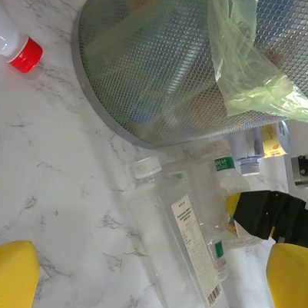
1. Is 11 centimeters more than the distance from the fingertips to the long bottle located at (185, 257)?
no
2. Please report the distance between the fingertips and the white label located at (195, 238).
Estimated at 0.249 meters.
